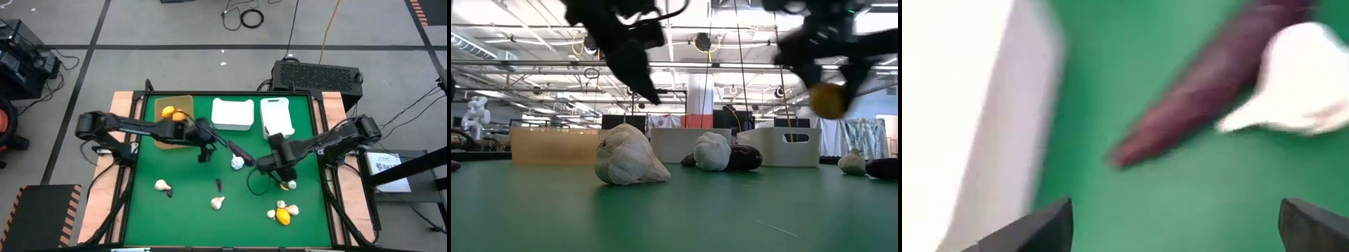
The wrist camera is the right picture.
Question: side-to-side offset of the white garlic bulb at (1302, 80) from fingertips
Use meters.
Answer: right 0.069 m

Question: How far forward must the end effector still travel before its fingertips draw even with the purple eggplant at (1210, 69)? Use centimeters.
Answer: 12.2 cm

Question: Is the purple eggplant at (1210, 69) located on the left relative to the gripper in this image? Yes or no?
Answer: no

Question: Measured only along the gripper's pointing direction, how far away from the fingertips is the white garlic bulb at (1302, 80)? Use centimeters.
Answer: 9.0 cm

